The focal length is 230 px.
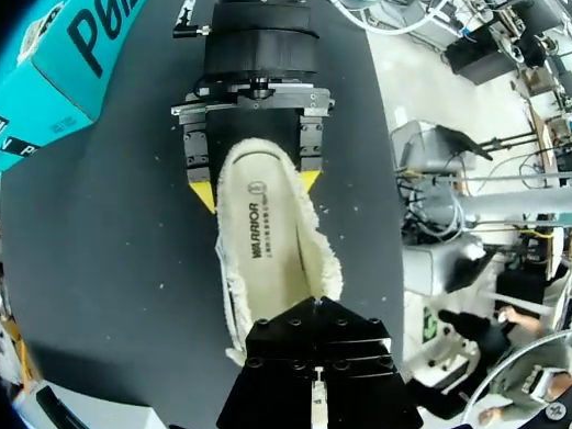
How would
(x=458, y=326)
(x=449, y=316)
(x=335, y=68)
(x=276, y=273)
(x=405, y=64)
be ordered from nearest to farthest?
1. (x=276, y=273)
2. (x=335, y=68)
3. (x=458, y=326)
4. (x=449, y=316)
5. (x=405, y=64)

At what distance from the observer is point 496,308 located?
4.625 ft

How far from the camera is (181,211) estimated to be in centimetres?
22.2

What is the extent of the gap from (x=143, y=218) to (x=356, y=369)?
0.767ft

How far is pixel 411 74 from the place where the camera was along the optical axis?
48.49 inches

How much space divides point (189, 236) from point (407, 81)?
1.622 metres

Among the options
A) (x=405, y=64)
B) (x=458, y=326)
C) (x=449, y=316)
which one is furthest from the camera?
(x=405, y=64)

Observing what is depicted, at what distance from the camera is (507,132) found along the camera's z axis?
1614 mm

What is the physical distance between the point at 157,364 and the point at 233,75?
0.305m

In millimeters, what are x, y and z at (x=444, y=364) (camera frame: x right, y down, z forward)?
(1228, 1238, 1252)

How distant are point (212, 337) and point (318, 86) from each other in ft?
1.068

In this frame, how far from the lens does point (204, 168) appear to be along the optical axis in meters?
0.184

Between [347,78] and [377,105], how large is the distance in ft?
0.189

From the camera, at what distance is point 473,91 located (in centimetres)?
144.9

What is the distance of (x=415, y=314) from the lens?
1.177 m

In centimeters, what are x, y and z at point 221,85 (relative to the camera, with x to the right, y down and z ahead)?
(-5.4, -10.1, 15.8)

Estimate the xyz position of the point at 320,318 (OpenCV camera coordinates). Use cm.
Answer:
(1.3, 4.4, 8.9)

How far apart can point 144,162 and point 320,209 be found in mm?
203

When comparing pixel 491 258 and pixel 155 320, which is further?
pixel 491 258

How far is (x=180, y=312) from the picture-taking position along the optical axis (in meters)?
0.217

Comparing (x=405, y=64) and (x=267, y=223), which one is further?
(x=405, y=64)

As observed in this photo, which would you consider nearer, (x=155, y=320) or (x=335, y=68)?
(x=155, y=320)

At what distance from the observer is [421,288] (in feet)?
2.742
